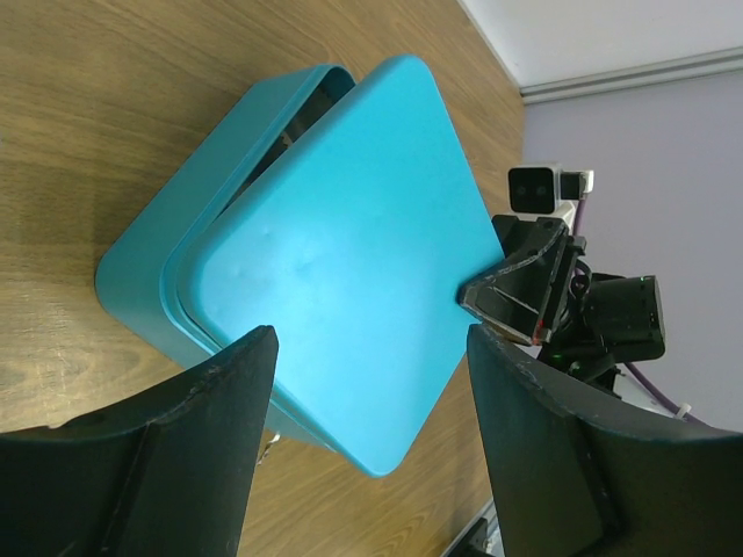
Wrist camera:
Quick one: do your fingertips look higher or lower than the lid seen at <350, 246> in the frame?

In the frame, the fingertips appear lower than the lid seen at <350, 246>.

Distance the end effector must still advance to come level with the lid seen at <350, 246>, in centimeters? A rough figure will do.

The lid seen at <350, 246> is 7 cm ahead.

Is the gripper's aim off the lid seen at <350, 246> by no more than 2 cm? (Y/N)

N

